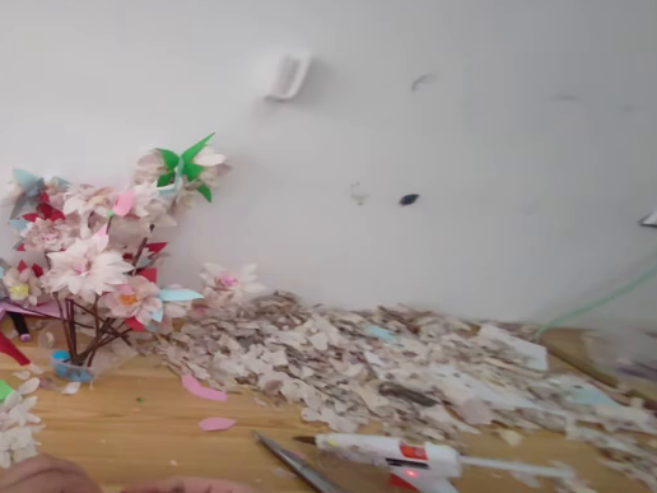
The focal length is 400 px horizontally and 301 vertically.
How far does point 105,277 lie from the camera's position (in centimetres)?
35.4

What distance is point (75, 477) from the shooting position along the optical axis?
0.193m

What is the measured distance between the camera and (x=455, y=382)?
67.3 centimetres

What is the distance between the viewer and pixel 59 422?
33.3 cm

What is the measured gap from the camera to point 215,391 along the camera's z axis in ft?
1.571

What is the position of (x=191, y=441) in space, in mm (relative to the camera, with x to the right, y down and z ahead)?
(-115, 259, 392)

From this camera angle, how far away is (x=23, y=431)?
30.1 cm

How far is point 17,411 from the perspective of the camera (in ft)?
1.046

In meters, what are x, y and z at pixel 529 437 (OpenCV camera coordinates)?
(0.194, 0.283, 0.617)

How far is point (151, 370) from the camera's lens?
18.24 inches

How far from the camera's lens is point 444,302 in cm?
90.3
